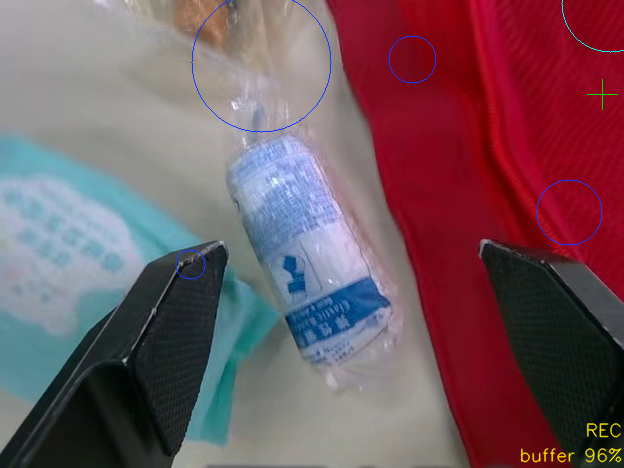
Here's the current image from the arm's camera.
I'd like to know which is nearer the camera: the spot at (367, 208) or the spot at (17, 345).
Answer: The spot at (17, 345)
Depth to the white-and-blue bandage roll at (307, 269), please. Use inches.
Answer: 3.9 in
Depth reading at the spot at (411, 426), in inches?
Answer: 4.2 in
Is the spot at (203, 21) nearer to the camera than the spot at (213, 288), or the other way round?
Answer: The spot at (213, 288)
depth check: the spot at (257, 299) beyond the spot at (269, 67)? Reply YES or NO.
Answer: NO
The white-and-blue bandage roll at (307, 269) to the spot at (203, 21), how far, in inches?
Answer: 3.9 in
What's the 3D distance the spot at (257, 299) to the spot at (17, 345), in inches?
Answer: 2.2 in
